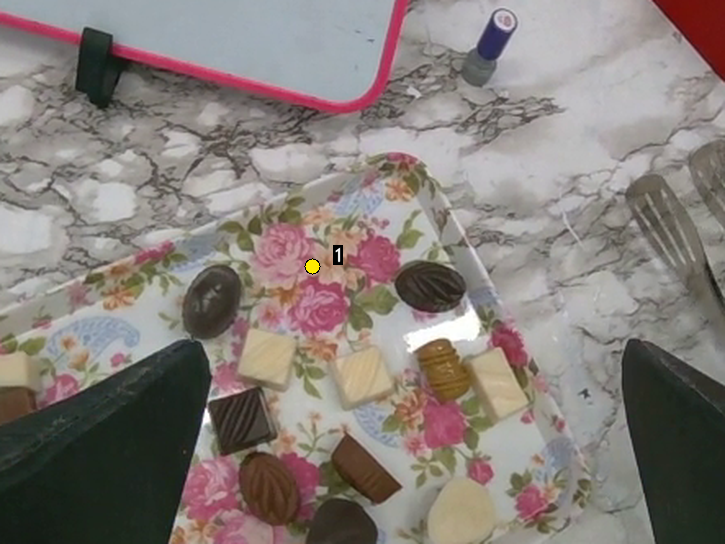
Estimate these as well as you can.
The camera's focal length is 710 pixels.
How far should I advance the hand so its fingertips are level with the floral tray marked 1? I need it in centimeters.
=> 15.5
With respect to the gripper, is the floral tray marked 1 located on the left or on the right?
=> left
